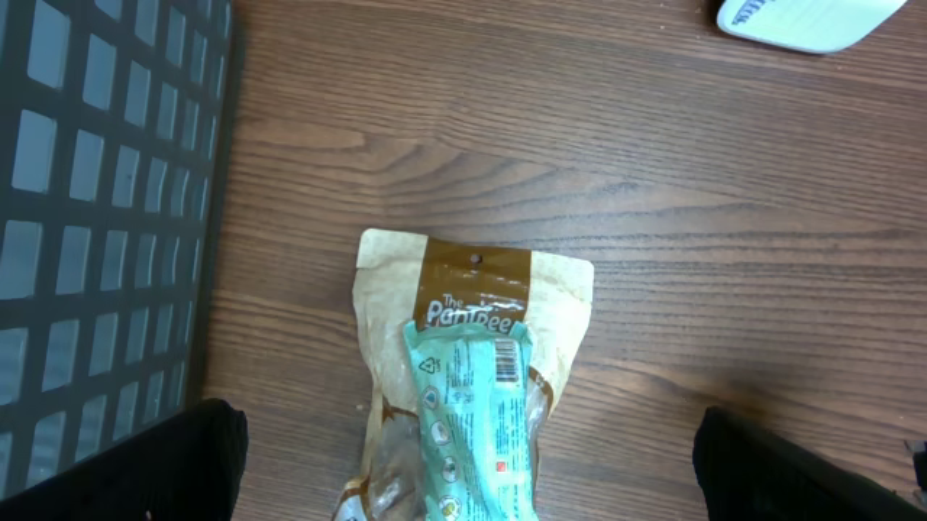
Q: How much does the wrist need to advance for the fingertips to be even with the teal packet near (468, 359), in centimeters?
A: 14.4
Q: Is the snack pouch near (503, 294) to the gripper's left or to its right?
A: right
